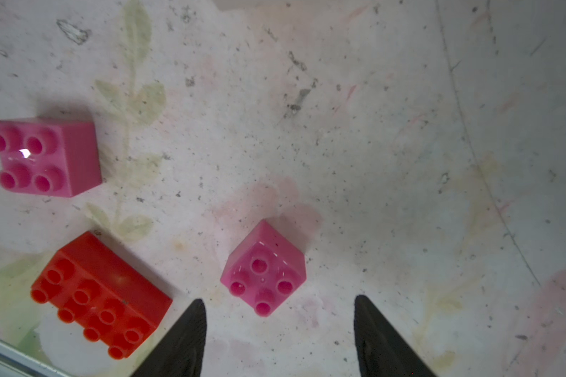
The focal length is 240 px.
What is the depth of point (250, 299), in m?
0.122
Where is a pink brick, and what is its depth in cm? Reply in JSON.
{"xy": [263, 266], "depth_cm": 11.5}
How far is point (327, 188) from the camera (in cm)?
12.5
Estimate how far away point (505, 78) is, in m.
0.107
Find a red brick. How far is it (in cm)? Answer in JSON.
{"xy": [101, 296], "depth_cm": 12.7}
